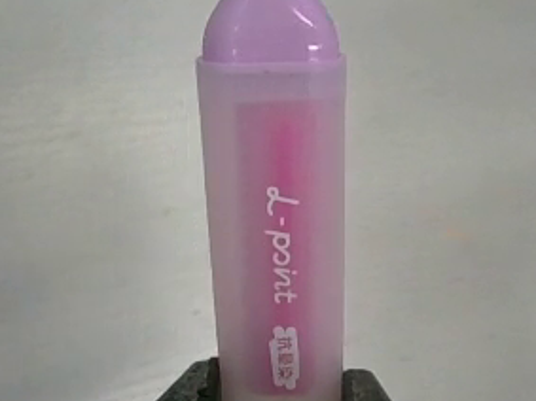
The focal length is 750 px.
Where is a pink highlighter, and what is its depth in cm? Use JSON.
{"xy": [273, 67], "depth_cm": 11.3}
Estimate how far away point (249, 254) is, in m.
0.127
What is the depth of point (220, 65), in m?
0.115
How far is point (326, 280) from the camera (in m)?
0.132
